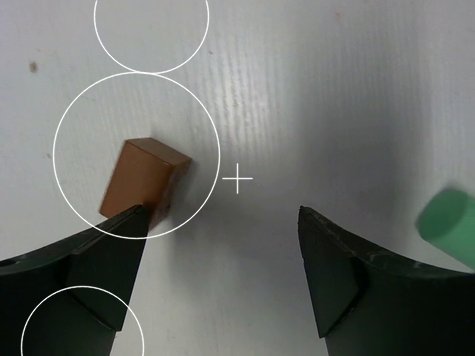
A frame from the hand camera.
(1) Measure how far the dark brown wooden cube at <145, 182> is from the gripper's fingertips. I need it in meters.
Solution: 0.042 m
